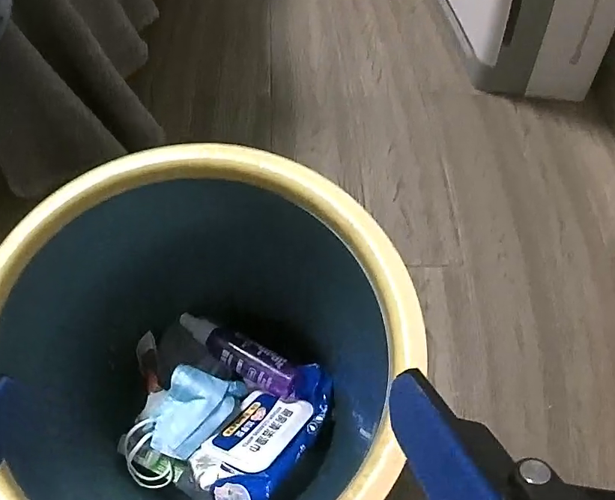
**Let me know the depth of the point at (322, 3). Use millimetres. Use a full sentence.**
The depth of the point at (322, 3) is 820 mm.

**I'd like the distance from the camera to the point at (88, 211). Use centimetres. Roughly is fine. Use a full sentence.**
The depth of the point at (88, 211) is 27 cm.

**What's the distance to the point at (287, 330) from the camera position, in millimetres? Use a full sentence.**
The point at (287, 330) has a depth from the camera of 406 mm.

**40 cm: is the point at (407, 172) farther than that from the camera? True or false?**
True.

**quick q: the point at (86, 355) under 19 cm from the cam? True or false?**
False.

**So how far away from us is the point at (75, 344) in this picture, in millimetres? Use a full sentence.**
Seen from the camera, the point at (75, 344) lies at a depth of 311 mm.

